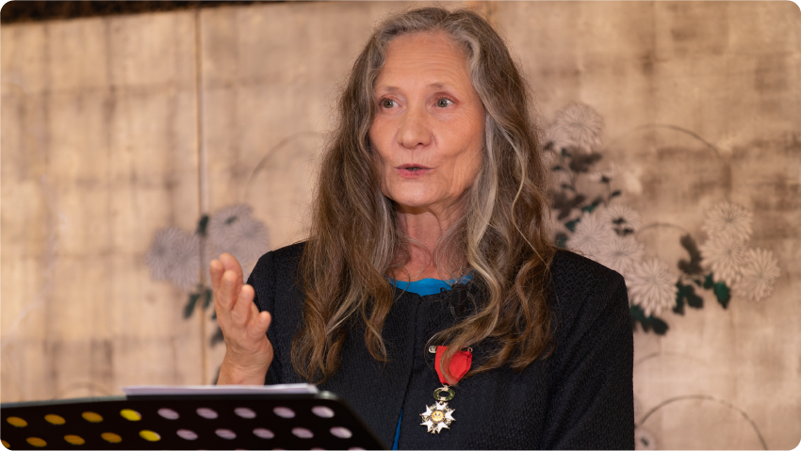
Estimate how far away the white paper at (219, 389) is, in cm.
317.9
